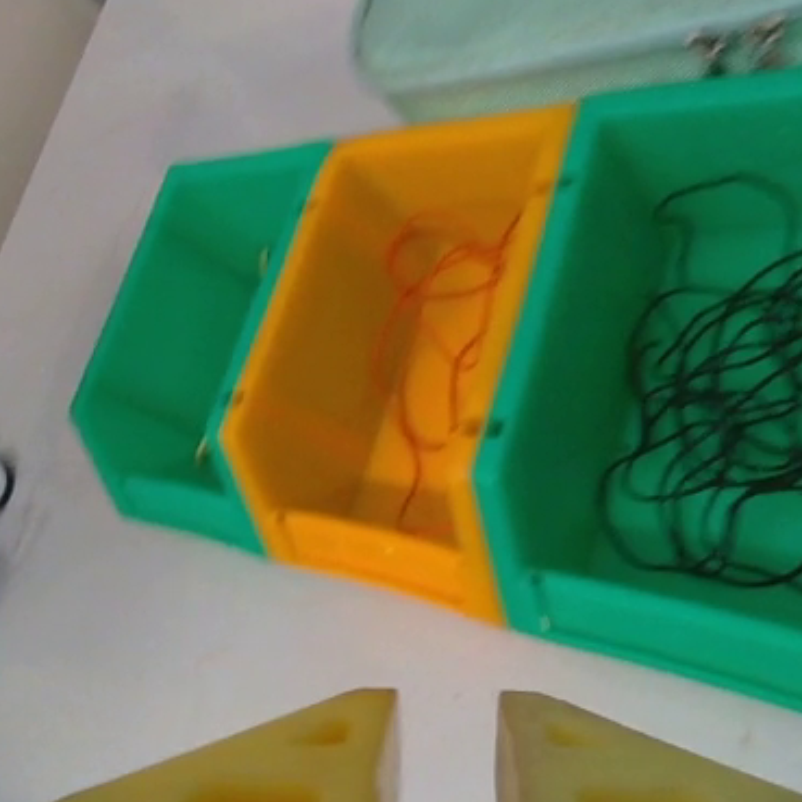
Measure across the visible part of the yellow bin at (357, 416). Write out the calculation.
True size ~ 18.1 cm
Edge pixels: (355, 576), (417, 126)
Size in the image = sqrt((417 - 355)**2 + (576 - 126)**2) = 454 px
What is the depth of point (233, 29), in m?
0.63
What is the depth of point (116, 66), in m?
0.72
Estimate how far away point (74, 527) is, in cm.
51.5
